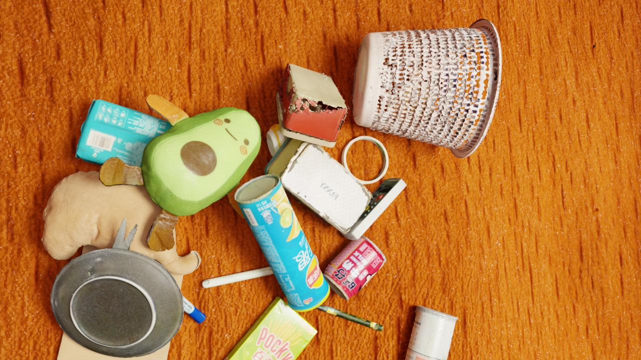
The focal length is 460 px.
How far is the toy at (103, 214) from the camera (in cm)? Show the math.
Edge pixels: (41, 239), (201, 259)
True span parallel to the image plane ~ 23.3 cm
Span in pixels = sqrt((201 - 41)**2 + (259 - 239)**2) = 161 px
Depth = focal length * true span / span in pixels = 460 * 23.3 / 161 = 66.6 cm
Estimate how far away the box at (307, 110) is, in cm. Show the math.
Edge pixels: (276, 93), (346, 115)
True span parallel to the image plane ~ 11.3 cm
Span in pixels = sqrt((346 - 276)**2 + (115 - 93)**2) = 73 px
Depth = focal length * true span / span in pixels = 460 * 11.3 / 73 = 71.2 cm
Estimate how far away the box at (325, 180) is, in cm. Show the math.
Edge pixels: (279, 149), (361, 214)
True span parallel to the image plane ~ 16.5 cm
Span in pixels = sqrt((361 - 279)**2 + (214 - 149)**2) = 105 px
Depth = focal length * true span / span in pixels = 460 * 16.5 / 105 = 72.3 cm
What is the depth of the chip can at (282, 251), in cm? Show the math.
Edge pixels: (252, 178), (313, 308)
True span parallel to the image plane ~ 21.4 cm
Span in pixels = sqrt((313 - 252)**2 + (308 - 178)**2) = 144 px
Depth = focal length * true span / span in pixels = 460 * 21.4 / 144 = 68.4 cm
